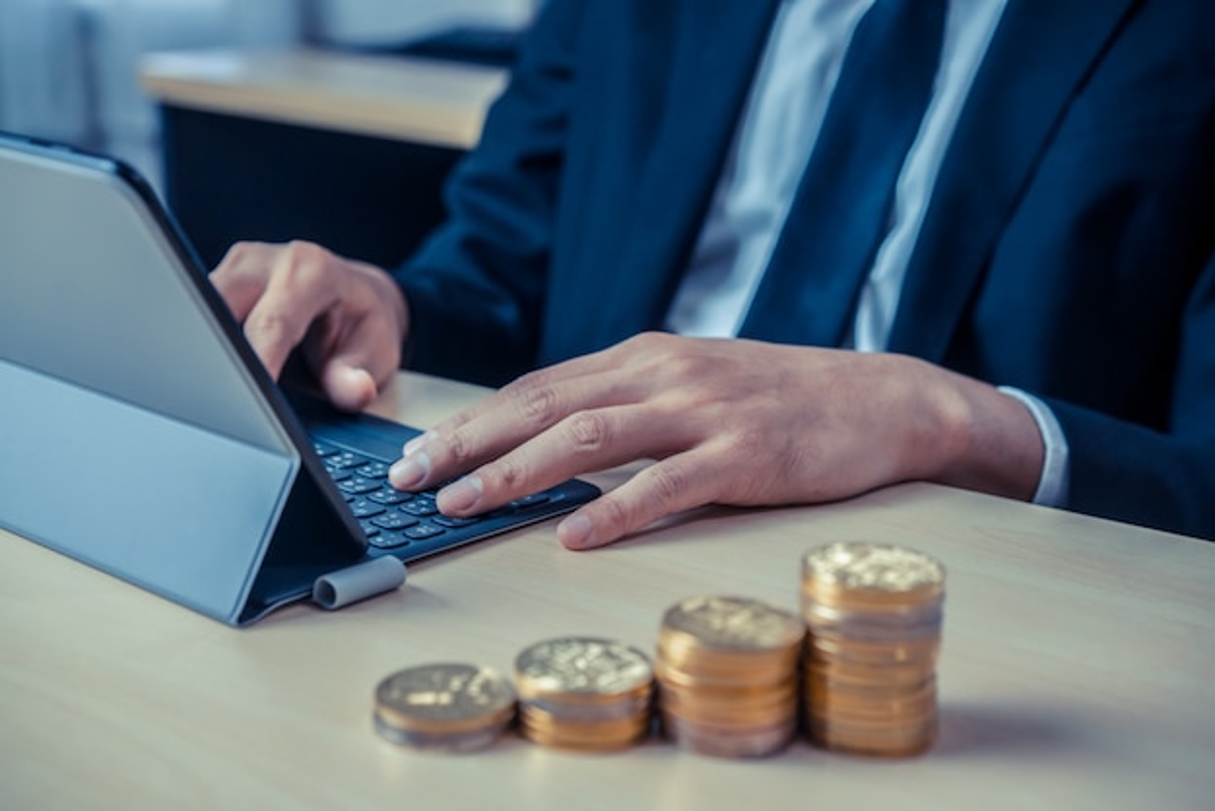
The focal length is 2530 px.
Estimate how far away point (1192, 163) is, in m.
0.89
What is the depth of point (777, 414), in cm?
72.4
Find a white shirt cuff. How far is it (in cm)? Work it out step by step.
Pixel: (1050, 451)
Endpoints: (1029, 394), (1062, 505)
Apparent size = √((1062 - 1029)² + (505 - 394)²) = 116 px
Physical size ≈ 3.6 cm
Depth = focal length × physical size / apparent size = 2530 × 3.6 / 116 = 78.5 cm
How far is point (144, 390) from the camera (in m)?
0.64
